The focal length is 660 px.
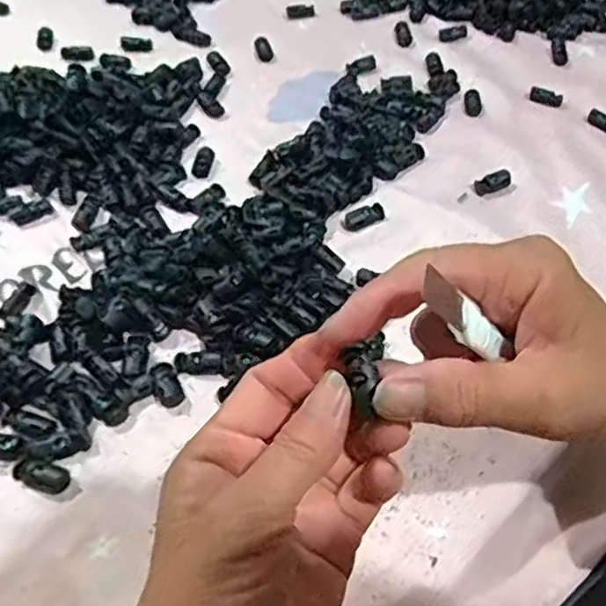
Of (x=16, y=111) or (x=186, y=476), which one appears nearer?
(x=186, y=476)

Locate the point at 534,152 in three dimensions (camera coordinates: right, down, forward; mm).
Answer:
(178, -114, 488)

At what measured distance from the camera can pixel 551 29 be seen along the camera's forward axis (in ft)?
1.94

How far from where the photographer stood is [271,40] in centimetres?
63.4

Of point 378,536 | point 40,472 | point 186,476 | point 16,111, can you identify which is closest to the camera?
point 186,476

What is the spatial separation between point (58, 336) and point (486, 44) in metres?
0.43

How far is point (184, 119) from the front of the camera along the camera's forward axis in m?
0.56

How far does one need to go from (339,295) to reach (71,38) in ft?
1.35

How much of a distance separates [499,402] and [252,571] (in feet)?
0.31

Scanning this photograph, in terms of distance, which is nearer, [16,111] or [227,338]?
[227,338]

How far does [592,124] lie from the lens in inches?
19.91

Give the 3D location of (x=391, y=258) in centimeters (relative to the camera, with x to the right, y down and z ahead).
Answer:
(6.3, -2.9, 44.2)

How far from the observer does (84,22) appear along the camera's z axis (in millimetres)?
688

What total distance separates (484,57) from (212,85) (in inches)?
9.23

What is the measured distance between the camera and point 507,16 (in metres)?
0.60

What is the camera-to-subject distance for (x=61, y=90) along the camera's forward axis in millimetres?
551

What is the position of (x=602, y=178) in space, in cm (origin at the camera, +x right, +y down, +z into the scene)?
(22.1, -9.2, 46.0)

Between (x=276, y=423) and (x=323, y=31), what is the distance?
1.605ft

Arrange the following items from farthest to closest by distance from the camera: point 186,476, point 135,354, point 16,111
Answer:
1. point 16,111
2. point 135,354
3. point 186,476

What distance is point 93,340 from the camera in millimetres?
415

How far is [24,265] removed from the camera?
47.9cm

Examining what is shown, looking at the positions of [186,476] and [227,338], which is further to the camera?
[227,338]

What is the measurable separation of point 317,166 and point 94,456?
0.812ft
